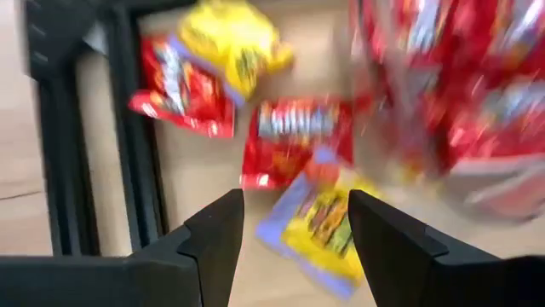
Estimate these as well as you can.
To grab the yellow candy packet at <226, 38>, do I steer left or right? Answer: left
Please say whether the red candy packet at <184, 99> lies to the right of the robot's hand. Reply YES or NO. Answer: NO
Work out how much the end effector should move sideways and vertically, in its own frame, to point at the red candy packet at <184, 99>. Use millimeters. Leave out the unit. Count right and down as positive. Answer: [-74, -26]
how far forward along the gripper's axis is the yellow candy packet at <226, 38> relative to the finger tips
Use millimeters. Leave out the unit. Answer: 104
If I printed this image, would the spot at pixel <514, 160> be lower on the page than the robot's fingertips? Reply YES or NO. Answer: NO
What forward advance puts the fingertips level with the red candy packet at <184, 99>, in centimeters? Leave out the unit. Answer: 10.1
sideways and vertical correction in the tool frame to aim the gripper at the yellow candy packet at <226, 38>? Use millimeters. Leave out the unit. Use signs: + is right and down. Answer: [-43, -66]
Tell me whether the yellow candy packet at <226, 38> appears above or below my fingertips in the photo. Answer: above
